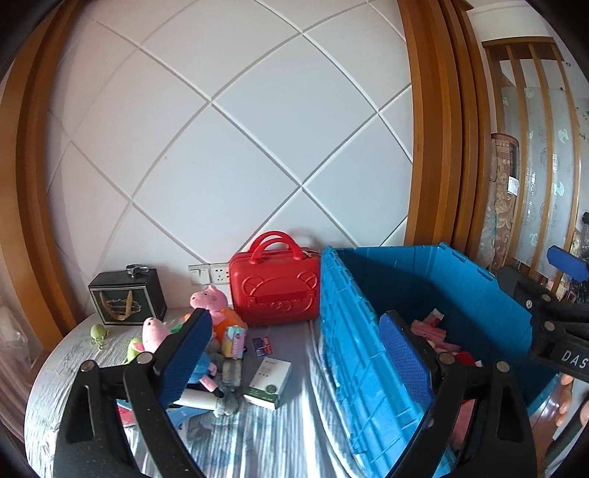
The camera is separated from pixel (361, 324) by 32.5 cm.
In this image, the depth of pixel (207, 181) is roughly 66.9 cm.
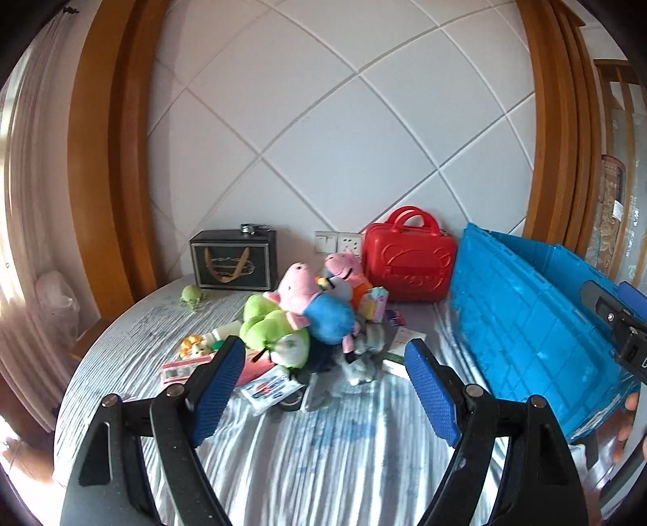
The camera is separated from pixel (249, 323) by 49.0 cm.
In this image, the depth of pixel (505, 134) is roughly 64.9 cm.
